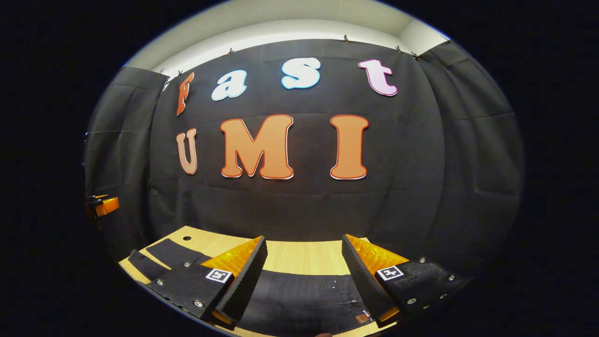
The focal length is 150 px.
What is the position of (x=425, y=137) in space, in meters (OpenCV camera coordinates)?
(0.609, -0.194, 0.520)

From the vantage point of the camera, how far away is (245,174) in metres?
0.614

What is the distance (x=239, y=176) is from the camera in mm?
616

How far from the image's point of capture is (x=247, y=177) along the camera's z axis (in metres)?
0.615

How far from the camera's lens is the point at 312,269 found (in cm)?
44.5

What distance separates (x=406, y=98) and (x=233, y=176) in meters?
0.942

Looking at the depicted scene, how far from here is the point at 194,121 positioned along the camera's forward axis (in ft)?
1.947

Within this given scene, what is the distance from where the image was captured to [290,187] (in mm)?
613

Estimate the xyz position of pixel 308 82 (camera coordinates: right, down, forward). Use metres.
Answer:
(0.035, -0.439, 0.536)

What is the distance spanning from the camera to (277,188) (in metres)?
0.616

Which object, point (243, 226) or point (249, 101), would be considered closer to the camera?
point (249, 101)

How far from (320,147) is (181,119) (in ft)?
2.560

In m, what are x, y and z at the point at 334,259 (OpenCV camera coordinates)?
(0.140, 0.403, 0.504)

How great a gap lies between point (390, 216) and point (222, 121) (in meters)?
0.949

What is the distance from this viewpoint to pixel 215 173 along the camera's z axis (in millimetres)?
630

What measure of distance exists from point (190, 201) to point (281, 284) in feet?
2.308

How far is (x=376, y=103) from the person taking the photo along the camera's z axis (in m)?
0.538

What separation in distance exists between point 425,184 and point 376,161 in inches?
12.82

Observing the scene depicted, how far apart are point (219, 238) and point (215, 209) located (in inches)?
7.32
